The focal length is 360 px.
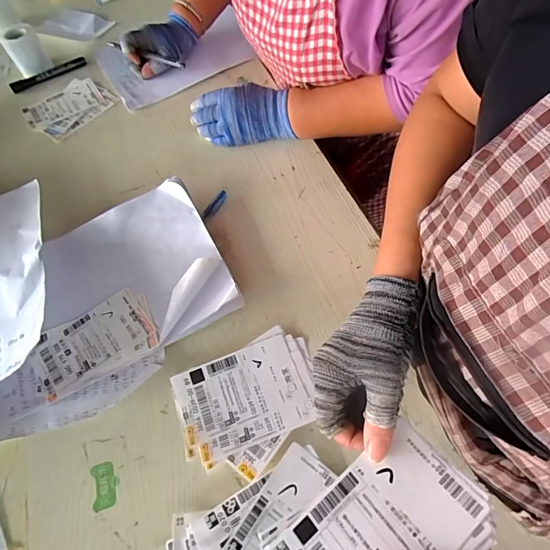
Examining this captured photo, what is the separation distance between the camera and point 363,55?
0.431m

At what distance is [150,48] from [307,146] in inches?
12.25

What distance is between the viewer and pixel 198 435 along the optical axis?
366mm

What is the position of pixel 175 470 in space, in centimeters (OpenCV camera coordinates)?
(-9.7, 19.0, 35.3)

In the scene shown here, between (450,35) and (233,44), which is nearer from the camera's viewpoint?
(450,35)

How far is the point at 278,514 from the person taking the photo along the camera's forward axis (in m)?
0.327

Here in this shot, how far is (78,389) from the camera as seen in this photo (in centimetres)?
38.6

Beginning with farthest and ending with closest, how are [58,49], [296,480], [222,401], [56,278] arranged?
1. [58,49]
2. [56,278]
3. [222,401]
4. [296,480]

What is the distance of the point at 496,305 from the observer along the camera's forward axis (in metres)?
0.213

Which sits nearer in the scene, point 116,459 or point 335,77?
point 116,459

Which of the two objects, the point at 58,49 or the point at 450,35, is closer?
the point at 450,35

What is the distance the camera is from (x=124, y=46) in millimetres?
570

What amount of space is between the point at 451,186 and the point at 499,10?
0.381 feet

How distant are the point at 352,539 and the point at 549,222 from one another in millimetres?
225

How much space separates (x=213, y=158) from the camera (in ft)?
1.794

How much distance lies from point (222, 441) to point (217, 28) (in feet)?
2.249

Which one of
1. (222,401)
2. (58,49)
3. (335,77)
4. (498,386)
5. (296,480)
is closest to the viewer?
(498,386)

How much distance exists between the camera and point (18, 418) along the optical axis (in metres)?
0.369

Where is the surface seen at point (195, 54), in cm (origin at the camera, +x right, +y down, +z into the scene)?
(-13.9, -38.8, 63.7)

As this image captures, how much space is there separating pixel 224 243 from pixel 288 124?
0.208 m

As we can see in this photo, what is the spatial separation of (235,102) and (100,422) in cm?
43.1

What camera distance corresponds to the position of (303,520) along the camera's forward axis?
245 millimetres

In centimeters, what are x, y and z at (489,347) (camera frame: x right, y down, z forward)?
(13.2, 4.5, 22.3)
